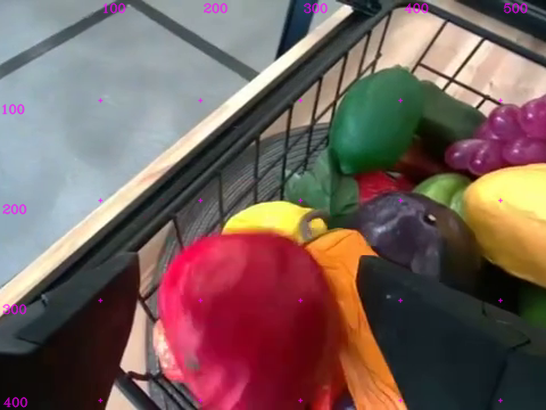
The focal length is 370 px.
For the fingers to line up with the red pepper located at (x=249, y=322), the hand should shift 0.2 cm to the left.
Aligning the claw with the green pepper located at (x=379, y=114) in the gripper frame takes 8.3 cm to the right and 3.3 cm up.
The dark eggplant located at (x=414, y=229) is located 10.1 cm from the end effector's fingertips.
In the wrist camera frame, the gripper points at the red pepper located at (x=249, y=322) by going down.
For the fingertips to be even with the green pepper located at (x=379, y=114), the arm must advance 12.9 cm.
